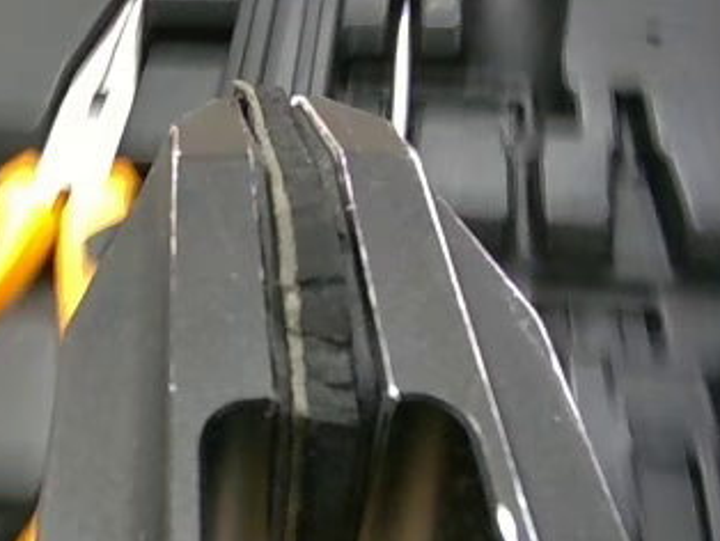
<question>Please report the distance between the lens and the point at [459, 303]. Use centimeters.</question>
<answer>6.5 centimeters.</answer>
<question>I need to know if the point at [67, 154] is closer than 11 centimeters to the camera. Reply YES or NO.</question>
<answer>NO.</answer>
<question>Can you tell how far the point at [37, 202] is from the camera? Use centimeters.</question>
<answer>18.7 centimeters.</answer>
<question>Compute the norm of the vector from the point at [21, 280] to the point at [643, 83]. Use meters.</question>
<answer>0.145 meters.</answer>
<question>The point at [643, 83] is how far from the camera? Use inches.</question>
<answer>8.4 inches.</answer>
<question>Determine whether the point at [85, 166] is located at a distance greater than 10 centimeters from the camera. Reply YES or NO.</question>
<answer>YES.</answer>
